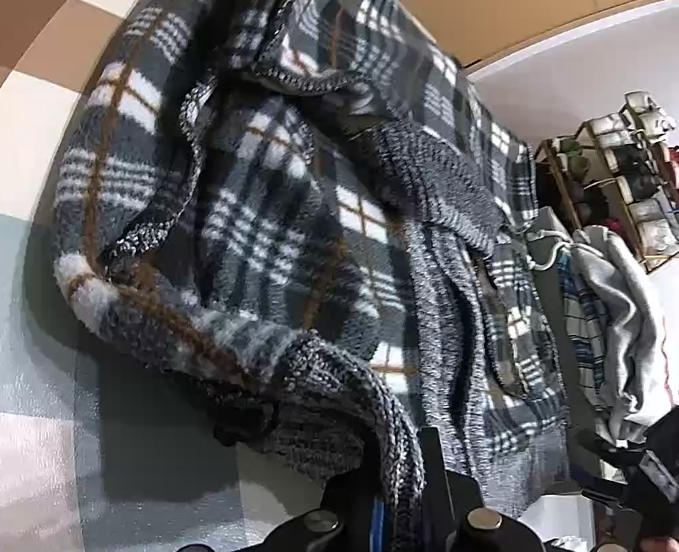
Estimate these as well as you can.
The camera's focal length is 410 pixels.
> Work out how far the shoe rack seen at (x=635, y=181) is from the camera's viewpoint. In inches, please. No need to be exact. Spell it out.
forty-five inches
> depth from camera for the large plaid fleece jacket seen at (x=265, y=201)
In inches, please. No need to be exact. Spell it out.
seven inches
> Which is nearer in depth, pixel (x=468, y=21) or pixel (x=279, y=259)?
pixel (x=279, y=259)
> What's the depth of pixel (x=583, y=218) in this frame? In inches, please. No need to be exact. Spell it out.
fifty-one inches
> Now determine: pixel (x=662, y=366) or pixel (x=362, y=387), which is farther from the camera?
pixel (x=662, y=366)
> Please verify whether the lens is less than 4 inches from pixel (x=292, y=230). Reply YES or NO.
NO
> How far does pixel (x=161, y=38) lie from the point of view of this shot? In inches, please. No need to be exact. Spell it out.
six inches
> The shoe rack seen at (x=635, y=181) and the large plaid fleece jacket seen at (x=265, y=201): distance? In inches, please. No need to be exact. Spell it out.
fifty-seven inches
